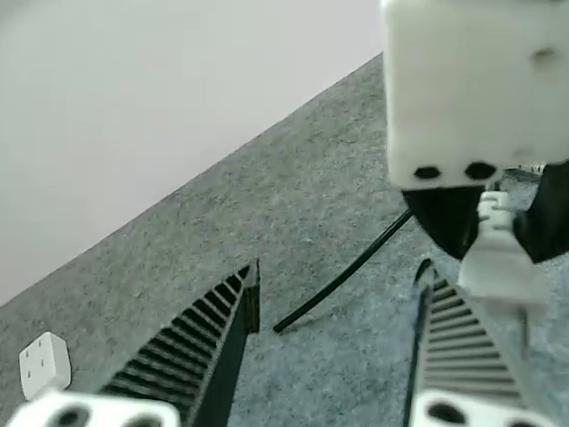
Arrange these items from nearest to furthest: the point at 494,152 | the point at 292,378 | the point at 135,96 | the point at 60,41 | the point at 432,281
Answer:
the point at 494,152
the point at 432,281
the point at 292,378
the point at 60,41
the point at 135,96

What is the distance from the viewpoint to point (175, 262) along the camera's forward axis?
36.9 cm

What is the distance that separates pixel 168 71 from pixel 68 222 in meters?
0.179

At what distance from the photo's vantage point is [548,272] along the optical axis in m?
0.219

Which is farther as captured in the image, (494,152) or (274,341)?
(274,341)

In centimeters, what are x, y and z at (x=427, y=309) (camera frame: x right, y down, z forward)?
(3.2, 2.2, 10.3)

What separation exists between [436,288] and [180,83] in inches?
14.15

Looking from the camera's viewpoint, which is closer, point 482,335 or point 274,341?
point 482,335

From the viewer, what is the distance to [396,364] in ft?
0.732

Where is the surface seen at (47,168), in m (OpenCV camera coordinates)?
(-0.218, -0.041, 0.410)

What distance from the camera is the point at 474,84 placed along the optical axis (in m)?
0.070

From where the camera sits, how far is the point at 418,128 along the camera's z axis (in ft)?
0.268

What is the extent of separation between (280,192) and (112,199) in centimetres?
18.2

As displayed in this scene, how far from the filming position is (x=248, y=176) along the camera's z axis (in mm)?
412

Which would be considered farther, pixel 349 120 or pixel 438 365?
pixel 349 120

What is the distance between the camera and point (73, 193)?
429 millimetres

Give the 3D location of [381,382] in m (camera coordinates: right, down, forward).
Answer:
(0.047, 0.082, 0.220)

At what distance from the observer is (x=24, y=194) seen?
0.415 m

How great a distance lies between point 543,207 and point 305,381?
16.0 cm

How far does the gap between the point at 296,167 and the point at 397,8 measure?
0.321 meters

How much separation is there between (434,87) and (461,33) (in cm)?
1.1

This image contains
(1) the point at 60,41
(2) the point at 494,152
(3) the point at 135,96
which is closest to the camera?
(2) the point at 494,152

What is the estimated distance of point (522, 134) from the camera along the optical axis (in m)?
0.077
